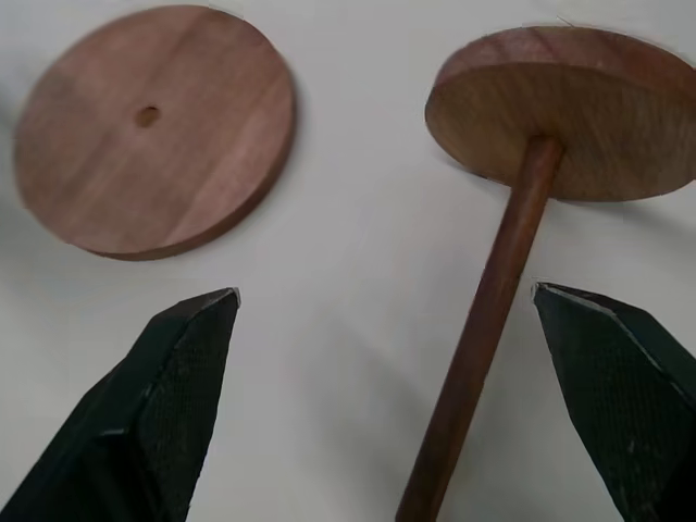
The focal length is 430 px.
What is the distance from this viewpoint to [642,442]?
0.215 ft

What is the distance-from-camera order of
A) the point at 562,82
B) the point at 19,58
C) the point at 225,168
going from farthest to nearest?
the point at 19,58 → the point at 225,168 → the point at 562,82

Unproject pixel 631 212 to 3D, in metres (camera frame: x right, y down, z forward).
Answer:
(0.119, -0.020, 0.174)

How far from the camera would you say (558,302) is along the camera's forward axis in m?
0.092

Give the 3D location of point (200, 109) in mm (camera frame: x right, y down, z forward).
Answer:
(-69, -74, 207)

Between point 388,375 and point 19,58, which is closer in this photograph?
point 388,375

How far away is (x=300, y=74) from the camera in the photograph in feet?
0.724

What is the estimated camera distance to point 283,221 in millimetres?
197

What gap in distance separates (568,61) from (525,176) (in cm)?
4.3

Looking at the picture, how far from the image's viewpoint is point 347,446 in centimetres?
15.2

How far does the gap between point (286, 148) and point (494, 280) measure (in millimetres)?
114

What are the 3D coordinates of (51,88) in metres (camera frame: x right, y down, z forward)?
(-0.150, -0.089, 0.218)

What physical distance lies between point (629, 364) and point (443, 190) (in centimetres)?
13.1

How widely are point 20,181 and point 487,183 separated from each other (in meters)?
0.218

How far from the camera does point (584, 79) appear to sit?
115 millimetres

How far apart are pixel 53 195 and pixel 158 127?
58mm

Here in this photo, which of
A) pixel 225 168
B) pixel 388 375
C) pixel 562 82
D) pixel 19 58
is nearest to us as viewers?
pixel 562 82

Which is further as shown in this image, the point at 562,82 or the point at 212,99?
the point at 212,99

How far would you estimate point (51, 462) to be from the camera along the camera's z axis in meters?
0.054

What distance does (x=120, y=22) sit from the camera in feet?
0.750

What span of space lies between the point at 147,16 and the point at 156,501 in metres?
0.248

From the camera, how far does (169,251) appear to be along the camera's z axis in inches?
7.54
